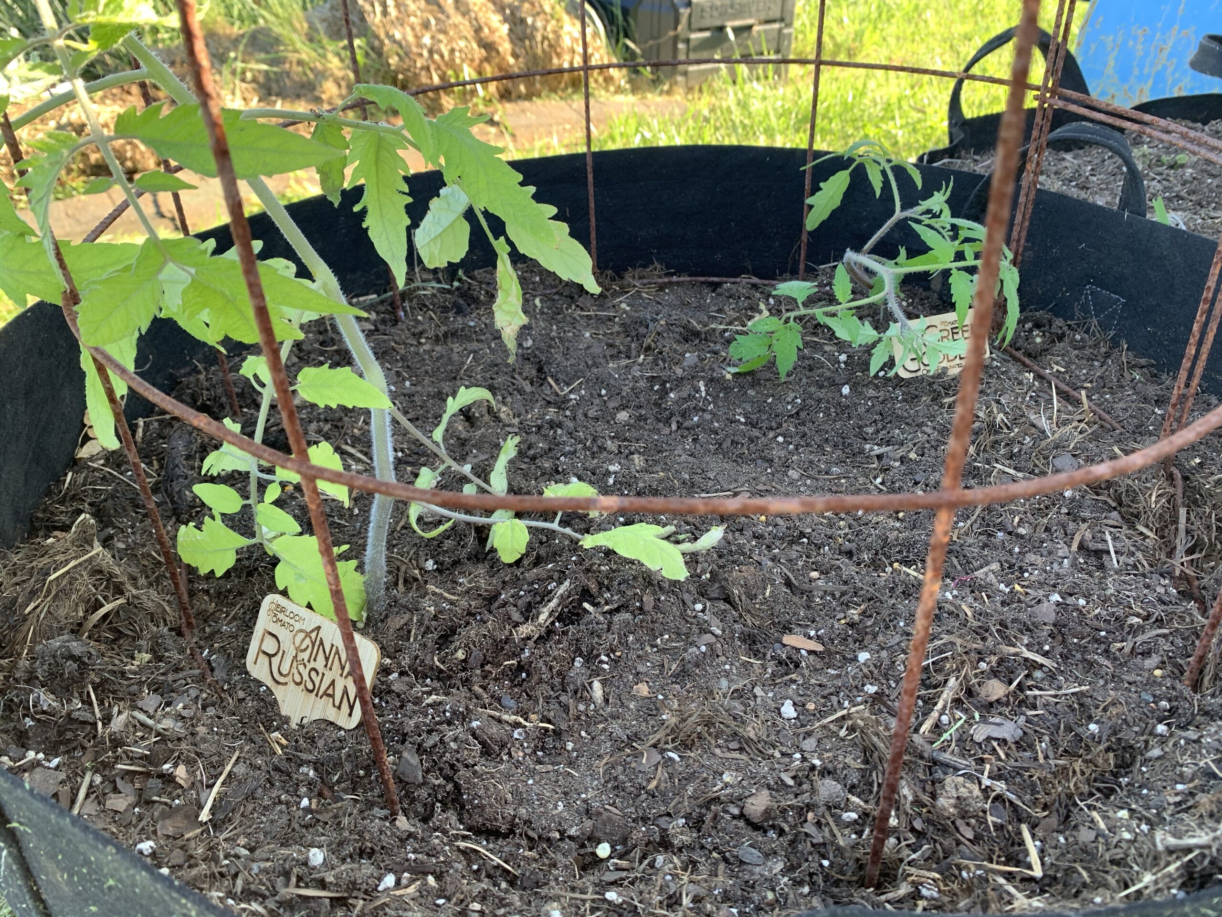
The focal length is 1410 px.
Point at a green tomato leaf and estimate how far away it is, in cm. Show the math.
Location: (241, 141)
Endpoints: (116, 123), (339, 158)
Apparent size = √((339 − 116)² + (158 − 123)²) = 226 px
Physical size ≈ 10.5 cm
Distance = focal length × physical size ÷ apparent size = 1410 × 10.5 ÷ 226 = 65.5 cm
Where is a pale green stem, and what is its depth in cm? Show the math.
Location: (343, 323)
Endpoints: (46, 0), (383, 602)
Apparent size = √((383 − 46)² + (602 − 0)²) = 690 px
Physical size ≈ 42.1 cm
Distance = focal length × physical size ÷ apparent size = 1410 × 42.1 ÷ 690 = 86.0 cm
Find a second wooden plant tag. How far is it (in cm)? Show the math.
Location: (307, 663)
Endpoints: (259, 608), (359, 720)
Apparent size = √((359 − 259)² + (720 − 608)²) = 150 px
Physical size ≈ 9.5 cm
Distance = focal length × physical size ÷ apparent size = 1410 × 9.5 ÷ 150 = 89.3 cm
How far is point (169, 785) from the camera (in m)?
0.859
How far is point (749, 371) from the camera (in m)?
1.257
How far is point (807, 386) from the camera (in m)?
1.246
